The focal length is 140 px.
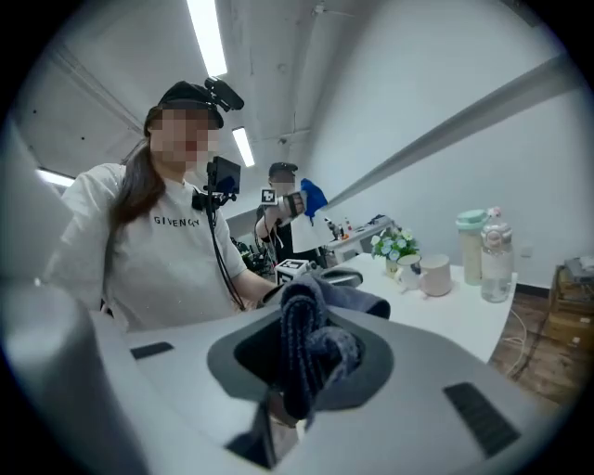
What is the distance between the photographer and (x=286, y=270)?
0.315m

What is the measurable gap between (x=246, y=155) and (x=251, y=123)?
2.098 feet

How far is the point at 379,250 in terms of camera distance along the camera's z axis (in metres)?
0.477

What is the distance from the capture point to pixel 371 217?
2228 millimetres

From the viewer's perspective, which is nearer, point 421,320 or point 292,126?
point 421,320

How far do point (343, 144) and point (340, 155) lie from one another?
237mm

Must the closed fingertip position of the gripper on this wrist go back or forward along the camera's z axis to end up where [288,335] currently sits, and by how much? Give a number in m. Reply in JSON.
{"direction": "back", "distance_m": 0.028}

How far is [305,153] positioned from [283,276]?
12.431 feet

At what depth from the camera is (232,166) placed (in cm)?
32.6

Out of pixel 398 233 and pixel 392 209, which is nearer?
pixel 398 233

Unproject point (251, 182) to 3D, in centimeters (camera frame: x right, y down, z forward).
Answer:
(-157.9, -171.7, 417.2)

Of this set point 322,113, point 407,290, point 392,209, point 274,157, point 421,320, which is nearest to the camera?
point 421,320

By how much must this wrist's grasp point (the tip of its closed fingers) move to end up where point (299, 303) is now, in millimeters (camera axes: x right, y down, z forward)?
(6, -12, -26)

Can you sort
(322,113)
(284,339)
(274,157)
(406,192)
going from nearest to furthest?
(284,339)
(406,192)
(322,113)
(274,157)

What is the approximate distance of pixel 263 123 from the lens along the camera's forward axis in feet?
7.486

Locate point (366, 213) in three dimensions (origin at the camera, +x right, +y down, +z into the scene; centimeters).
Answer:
(113.9, -39.1, 232.4)

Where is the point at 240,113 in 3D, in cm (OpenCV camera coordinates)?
(-106.7, -215.6, 188.4)

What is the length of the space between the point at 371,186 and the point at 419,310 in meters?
2.063

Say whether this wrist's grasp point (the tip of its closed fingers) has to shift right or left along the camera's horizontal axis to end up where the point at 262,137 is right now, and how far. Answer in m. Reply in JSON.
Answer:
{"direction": "left", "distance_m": 0.862}

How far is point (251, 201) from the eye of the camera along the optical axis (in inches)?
168.18

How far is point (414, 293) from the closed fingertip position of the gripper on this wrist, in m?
0.434

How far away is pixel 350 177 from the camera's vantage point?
85.44 inches

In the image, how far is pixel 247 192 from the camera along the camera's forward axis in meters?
4.194

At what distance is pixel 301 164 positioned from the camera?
3942 millimetres

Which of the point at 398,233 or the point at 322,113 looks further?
the point at 322,113

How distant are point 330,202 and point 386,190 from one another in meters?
1.835

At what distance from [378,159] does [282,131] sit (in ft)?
7.358
